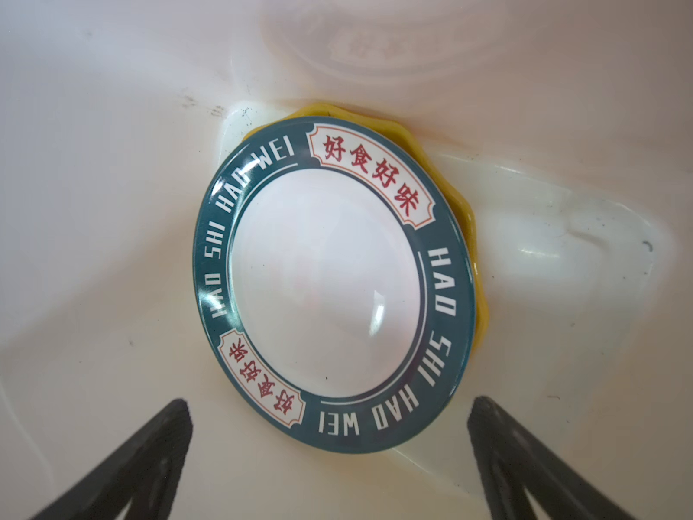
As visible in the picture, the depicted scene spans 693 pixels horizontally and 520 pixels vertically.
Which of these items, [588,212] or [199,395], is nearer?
[588,212]

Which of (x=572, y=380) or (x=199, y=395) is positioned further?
(x=199, y=395)

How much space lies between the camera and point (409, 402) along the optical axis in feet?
0.52

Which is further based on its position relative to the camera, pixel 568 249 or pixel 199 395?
pixel 199 395

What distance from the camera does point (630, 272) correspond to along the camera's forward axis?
0.14m

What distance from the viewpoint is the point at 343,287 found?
16.9cm

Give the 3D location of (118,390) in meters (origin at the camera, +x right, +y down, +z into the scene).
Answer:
(-0.150, 0.080, 0.183)

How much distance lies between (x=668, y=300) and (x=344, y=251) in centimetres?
15.1

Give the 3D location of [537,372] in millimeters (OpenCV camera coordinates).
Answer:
(104, 57, 169)

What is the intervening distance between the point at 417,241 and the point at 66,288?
21.8cm

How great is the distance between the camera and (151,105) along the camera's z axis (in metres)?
0.18

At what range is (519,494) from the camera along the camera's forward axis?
0.08m

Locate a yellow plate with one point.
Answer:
(467, 216)

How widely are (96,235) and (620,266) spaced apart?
29.7cm

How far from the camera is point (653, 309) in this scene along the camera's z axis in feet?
0.48

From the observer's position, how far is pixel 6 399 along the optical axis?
0.15 m

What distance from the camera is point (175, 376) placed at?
20.7cm

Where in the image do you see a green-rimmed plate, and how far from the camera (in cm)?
(331, 288), 17.2 cm

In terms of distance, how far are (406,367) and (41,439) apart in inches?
7.81
